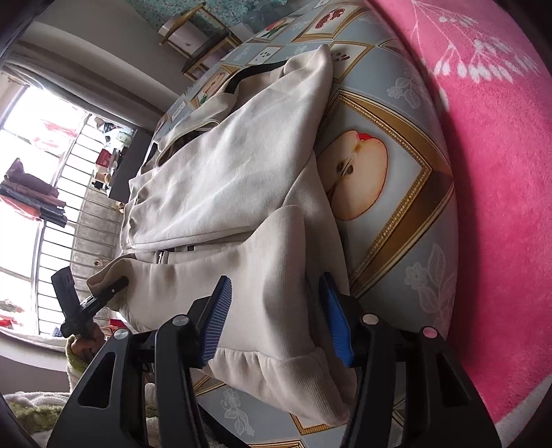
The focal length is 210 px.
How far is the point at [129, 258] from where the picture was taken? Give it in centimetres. Close to 31cm.
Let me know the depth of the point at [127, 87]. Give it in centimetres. Estimated at 115cm.
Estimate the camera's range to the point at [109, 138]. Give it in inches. It's roughly 45in from the lens.
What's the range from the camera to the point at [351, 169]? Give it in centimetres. The camera is 13cm from the point at [351, 169].
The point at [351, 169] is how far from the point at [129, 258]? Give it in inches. Approximately 14in.
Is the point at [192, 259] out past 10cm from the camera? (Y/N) Y.
